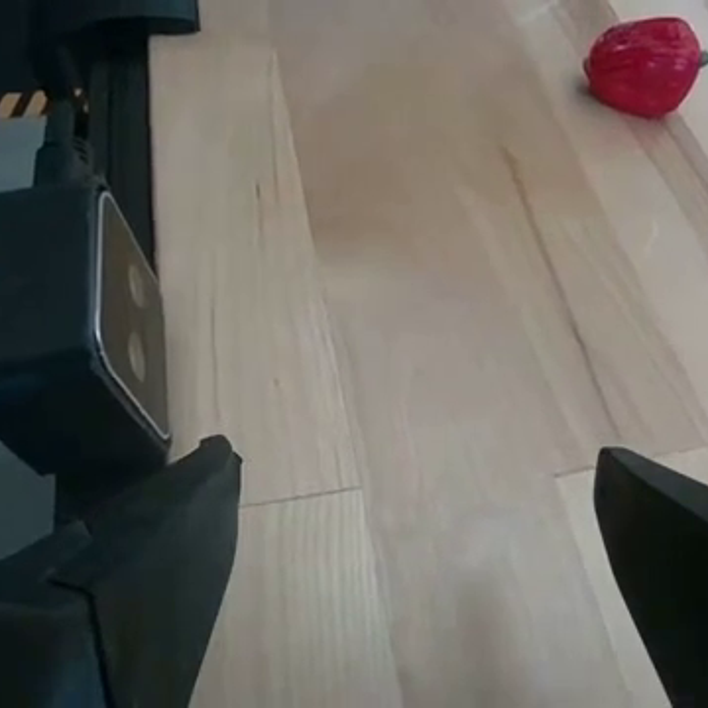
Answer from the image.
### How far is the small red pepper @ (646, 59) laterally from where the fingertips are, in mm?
The sideways correction needed to align the end effector with the small red pepper @ (646, 59) is 82 mm right.

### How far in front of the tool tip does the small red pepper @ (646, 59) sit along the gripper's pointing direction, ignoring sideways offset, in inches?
Only counting the approach direction, the small red pepper @ (646, 59) is forward of the fingertip plane by 5.4 in.

